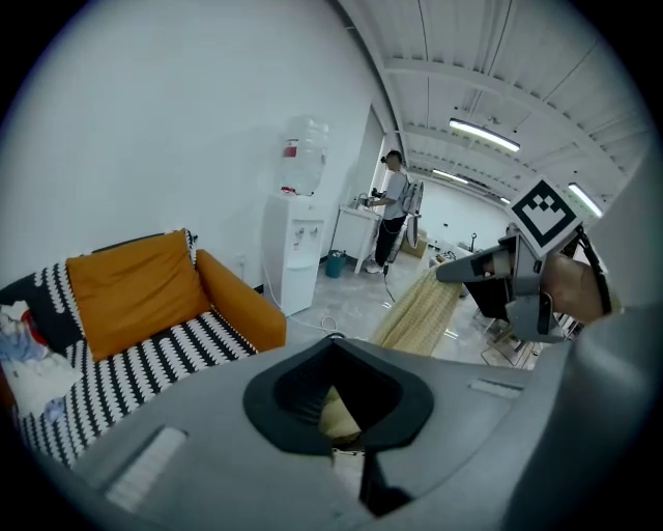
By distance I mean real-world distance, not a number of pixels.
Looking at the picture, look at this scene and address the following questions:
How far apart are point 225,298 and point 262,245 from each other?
0.614 m

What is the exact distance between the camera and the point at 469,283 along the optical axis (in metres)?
0.161

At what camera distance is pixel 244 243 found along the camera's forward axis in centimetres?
96.2

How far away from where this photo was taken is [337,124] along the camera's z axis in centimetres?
122.0

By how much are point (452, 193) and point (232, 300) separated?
19.686 feet

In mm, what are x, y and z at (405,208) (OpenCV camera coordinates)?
(977, -693, 1861)

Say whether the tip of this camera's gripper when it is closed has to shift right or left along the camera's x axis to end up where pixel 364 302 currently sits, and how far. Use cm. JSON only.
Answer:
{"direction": "right", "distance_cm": 32.9}

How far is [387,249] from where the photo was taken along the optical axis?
220.1 centimetres

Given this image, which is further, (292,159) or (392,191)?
(392,191)

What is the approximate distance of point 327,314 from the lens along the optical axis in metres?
1.237

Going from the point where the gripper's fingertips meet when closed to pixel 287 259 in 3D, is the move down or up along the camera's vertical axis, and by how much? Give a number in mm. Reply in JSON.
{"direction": "up", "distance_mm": 68}

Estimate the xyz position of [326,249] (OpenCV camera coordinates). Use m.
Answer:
(-0.046, -0.171, 2.057)

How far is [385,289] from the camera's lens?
1822 mm

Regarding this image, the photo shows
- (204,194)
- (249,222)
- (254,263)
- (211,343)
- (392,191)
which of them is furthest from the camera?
(392,191)

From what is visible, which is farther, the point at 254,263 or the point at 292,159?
the point at 254,263

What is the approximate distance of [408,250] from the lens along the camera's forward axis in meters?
3.696

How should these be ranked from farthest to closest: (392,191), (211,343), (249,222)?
1. (392,191)
2. (249,222)
3. (211,343)

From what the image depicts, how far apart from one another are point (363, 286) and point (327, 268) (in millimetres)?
463

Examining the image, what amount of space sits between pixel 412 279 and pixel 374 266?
0.704m

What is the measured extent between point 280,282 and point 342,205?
1351mm

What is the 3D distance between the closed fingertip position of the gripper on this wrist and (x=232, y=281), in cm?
57.5

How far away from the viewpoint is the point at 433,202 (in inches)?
173.02

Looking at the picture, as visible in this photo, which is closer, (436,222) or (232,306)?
(232,306)

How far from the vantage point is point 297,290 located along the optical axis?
1058 mm

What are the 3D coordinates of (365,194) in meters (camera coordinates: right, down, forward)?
(0.527, -1.026, 2.226)

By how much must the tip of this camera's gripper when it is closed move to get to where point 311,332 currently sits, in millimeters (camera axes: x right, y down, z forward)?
(-140, 436, 924)

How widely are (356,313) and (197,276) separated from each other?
1.180 metres
